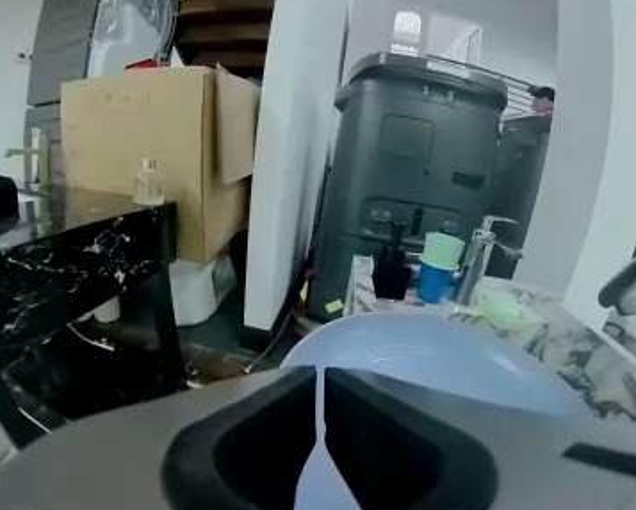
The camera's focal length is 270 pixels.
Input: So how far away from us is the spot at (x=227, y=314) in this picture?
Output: Somewhere near 114.5 centimeters.
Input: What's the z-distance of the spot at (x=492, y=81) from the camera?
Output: Approximately 62.5 centimeters.
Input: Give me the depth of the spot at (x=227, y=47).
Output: It's roughly 190.8 centimeters from the lens.
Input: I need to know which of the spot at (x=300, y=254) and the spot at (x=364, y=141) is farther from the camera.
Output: The spot at (x=300, y=254).
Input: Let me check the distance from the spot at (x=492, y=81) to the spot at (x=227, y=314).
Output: Approximately 130.9 centimeters.
